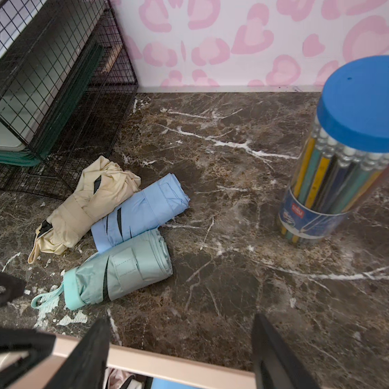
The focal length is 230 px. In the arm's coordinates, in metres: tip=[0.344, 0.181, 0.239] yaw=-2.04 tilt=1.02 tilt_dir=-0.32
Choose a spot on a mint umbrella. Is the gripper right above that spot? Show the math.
Mint umbrella: at (121, 272)
Going straight down, the gripper lands at: (214, 343)
Offset right in the picture ≈ -0.114 m
Offset up in the picture ≈ 0.076 m
Picture right, in the arm's axes = (cos(yaw), sin(yaw)) = (cos(-2.04), sin(-2.04)) = (-0.452, -0.892)
Picture up, in the arm's axes = (-sin(yaw), cos(yaw)) = (0.892, -0.452)
Move = offset right × picture right + offset up × picture up = -0.114 × (-0.452, -0.892) + 0.076 × (0.892, -0.452) = (0.119, 0.067) m
Goal = tip + move = (0.344, 0.181) + (0.119, 0.067) = (0.463, 0.248) m
Distance to move = √(0.119² + 0.067²) = 0.137 m
Lined up (within 0.02 m)? 0.137 ≥ 0.02, so no
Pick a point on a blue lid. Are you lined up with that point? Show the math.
Blue lid: at (380, 109)
Going straight down, the gripper lands at: (214, 343)
Offset right in the picture ≈ 0.125 m
Offset up in the picture ≈ 0.112 m
Picture right, in the arm's axes = (cos(yaw), sin(yaw)) = (cos(-2.04), sin(-2.04)) = (-0.452, -0.892)
Picture up, in the arm's axes = (-sin(yaw), cos(yaw)) = (0.892, -0.452)
Move = offset right × picture right + offset up × picture up = 0.125 × (-0.452, -0.892) + 0.112 × (0.892, -0.452) = (0.043, -0.162) m
Goal = tip + move = (0.344, 0.181) + (0.043, -0.162) = (0.387, 0.019) m
Distance to move = √(0.043² + (-0.162)²) = 0.168 m
Lined up (within 0.02 m)? 0.168 ≥ 0.02, so no
